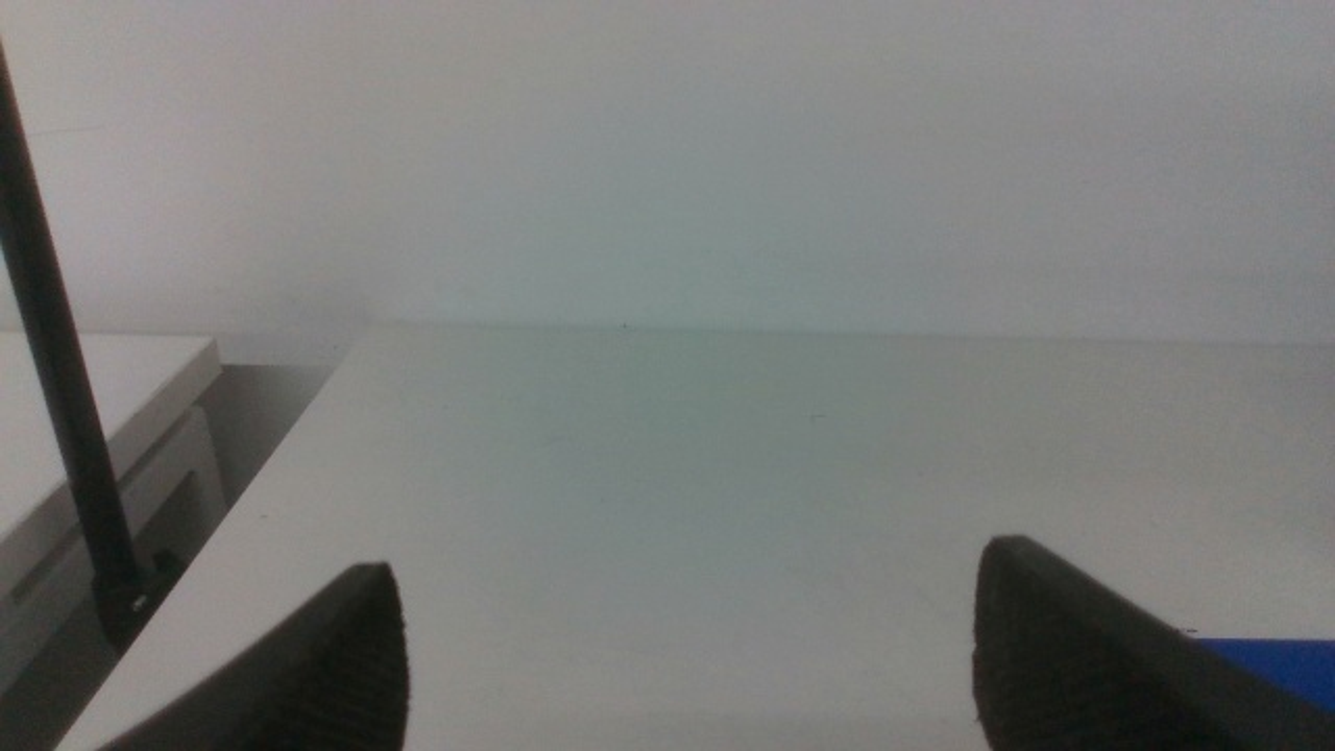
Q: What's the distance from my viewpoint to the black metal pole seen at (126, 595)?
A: 465 mm
